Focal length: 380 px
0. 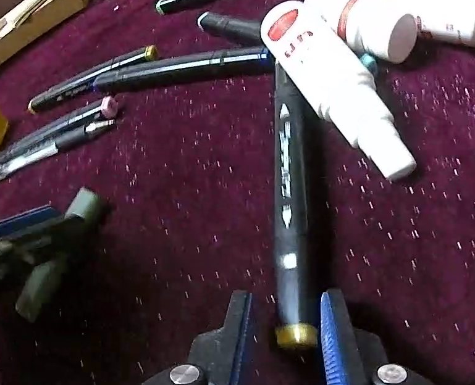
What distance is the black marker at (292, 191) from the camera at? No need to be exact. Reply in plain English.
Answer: The black marker at (292, 191) appears at a camera distance of 14 cm.
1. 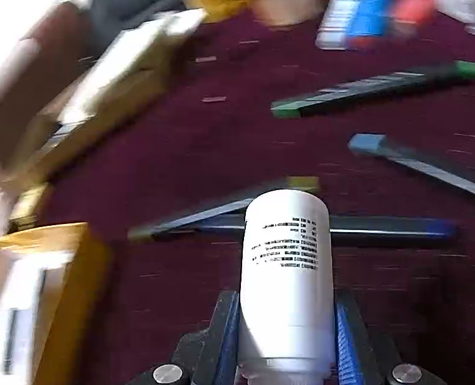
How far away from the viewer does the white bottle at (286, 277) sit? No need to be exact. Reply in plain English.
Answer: From the viewpoint of this photo, the white bottle at (286, 277) is 11 cm away.
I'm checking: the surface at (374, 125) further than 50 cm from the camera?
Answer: No
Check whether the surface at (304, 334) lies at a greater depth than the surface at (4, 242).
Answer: No
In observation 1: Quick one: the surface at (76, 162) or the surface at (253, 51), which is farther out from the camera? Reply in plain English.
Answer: Between the surface at (253, 51) and the surface at (76, 162), the more distant from the lens is the surface at (76, 162).
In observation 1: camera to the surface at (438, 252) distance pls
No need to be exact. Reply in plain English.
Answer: The range from the camera to the surface at (438, 252) is 17 cm.
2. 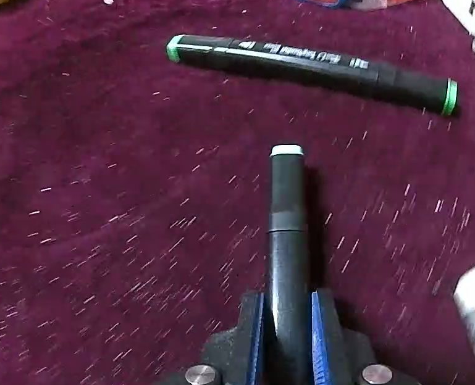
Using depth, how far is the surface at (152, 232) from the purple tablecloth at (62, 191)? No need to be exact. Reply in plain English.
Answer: The Euclidean distance from the surface at (152, 232) to the purple tablecloth at (62, 191) measures 6 cm.
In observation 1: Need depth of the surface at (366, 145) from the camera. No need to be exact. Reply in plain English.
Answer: The surface at (366, 145) is at a depth of 22 cm.
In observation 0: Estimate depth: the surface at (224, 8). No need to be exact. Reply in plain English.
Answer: Along the camera's viewing axis, the surface at (224, 8) is 28 cm out.
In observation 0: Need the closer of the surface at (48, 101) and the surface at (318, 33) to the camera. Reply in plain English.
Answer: Comparing the surface at (48, 101) and the surface at (318, 33), the smaller distance from the camera belongs to the surface at (318, 33).
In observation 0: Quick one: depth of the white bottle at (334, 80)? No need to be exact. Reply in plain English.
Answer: From where the picture was taken, the white bottle at (334, 80) is about 15 cm away.
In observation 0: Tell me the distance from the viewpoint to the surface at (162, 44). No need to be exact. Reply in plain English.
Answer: Relative to the camera, the surface at (162, 44) sits at a depth of 29 cm.
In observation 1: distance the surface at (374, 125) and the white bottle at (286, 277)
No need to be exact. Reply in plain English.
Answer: The actual distance between the surface at (374, 125) and the white bottle at (286, 277) is close to 17 cm.
